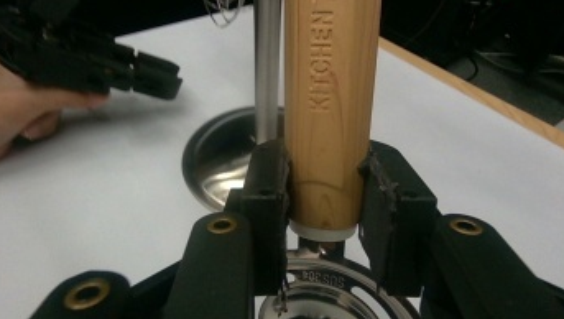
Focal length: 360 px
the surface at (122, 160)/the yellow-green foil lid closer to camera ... No yellow-green foil lid visible.
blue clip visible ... 0.
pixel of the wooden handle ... (332, 81)
